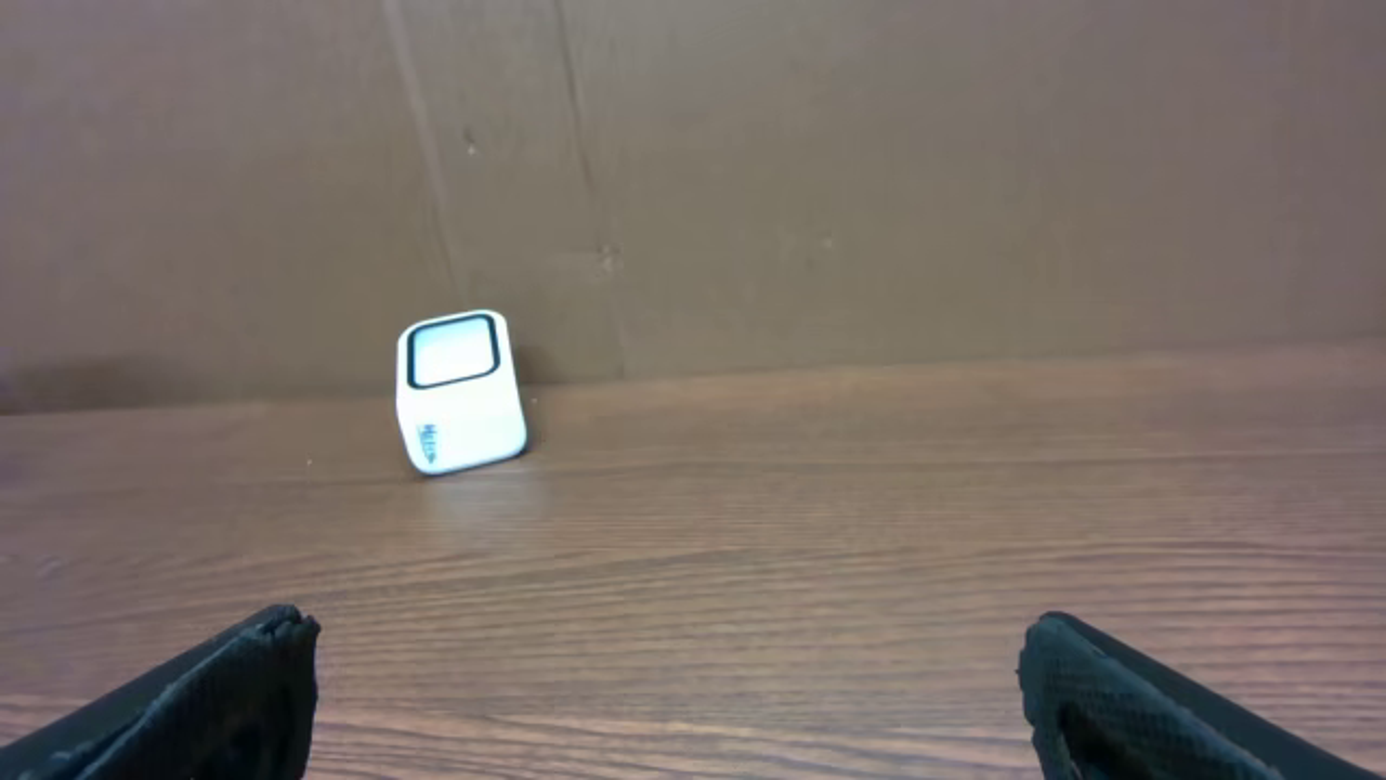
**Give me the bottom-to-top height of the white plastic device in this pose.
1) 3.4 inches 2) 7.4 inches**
1

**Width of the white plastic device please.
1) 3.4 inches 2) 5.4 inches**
1

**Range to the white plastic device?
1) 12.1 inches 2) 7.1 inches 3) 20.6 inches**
3

